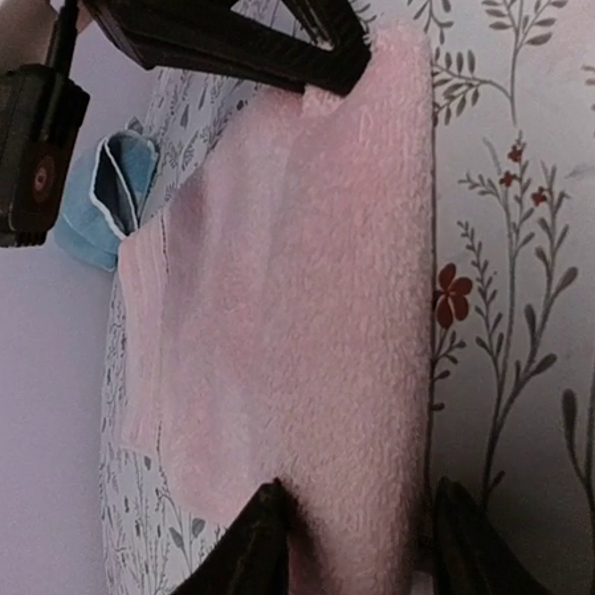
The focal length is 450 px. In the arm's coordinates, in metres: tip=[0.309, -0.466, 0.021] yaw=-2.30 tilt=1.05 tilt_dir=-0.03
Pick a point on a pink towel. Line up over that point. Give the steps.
Pink towel: at (312, 187)
Going straight down, the gripper lands at: (360, 502)
Gap right in the picture: about -0.017 m
Gap up in the picture: about 0.083 m
Picture right, in the arm's axes = (cos(yaw), sin(yaw)) = (cos(-2.30), sin(-2.30)) = (-0.666, -0.746)
Picture up, in the arm's axes = (-sin(yaw), cos(yaw)) = (0.746, -0.666)
Move = gap right * picture right + gap up * picture up = -0.017 * (-0.666, -0.746) + 0.083 * (0.746, -0.666) = (0.073, -0.043) m
Target = tip + move = (0.309, -0.466) + (0.073, -0.043) = (0.382, -0.509) m
Distance to move = sqrt(0.073^2 + (-0.043)^2) = 0.085 m
Lined up already (within 0.02 m)? 0.085 >= 0.02, so no
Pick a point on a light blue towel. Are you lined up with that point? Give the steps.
Light blue towel: at (108, 183)
Going straight down, the gripper lands at: (360, 502)
Gap right in the picture: about -0.336 m
Gap up in the picture: about 0.212 m
Picture right, in the arm's axes = (cos(yaw), sin(yaw)) = (cos(-2.30), sin(-2.30)) = (-0.666, -0.746)
Picture up, in the arm's axes = (-sin(yaw), cos(yaw)) = (0.746, -0.666)
Move = gap right * picture right + gap up * picture up = -0.336 * (-0.666, -0.746) + 0.212 * (0.746, -0.666) = (0.382, 0.109) m
Target = tip + move = (0.309, -0.466) + (0.382, 0.109) = (0.691, -0.357) m
Distance to move = sqrt(0.382^2 + 0.109^2) = 0.397 m
Lined up (within 0.02 m)? 0.397 >= 0.02, so no
